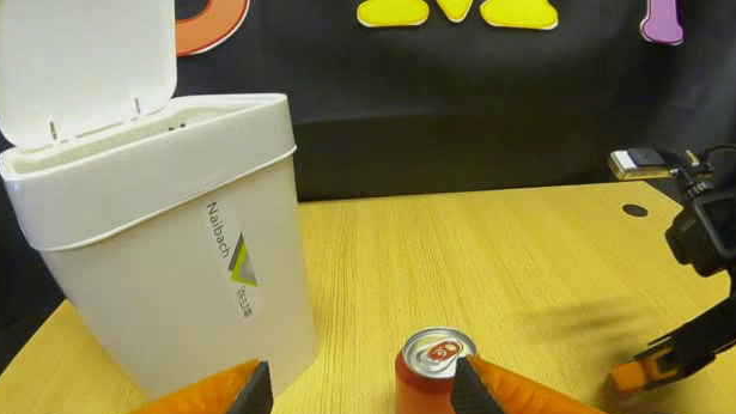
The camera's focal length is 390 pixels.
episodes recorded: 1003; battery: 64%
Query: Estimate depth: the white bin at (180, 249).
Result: 20.1 cm
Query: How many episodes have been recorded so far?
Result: 1003 episodes
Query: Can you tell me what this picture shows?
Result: A gripper with orange fingers is near a red drink can on a wooden tabletop, with an open white bin to the left and another robot gripper at the right.
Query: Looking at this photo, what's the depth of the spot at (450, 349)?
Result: 24.8 cm
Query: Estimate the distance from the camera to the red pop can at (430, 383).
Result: 22.8 cm
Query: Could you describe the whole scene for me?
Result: A light wooden table holds an open white bin on the left and a red can with a silver top near the front. Orange gripper fingers reach in from the bottom edge, and a black robotic arm with an orange tip comes in from the right. Behind the table is a black backdrop with colourful shapes along the top.
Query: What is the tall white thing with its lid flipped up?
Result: It's a white bin with an open lid.
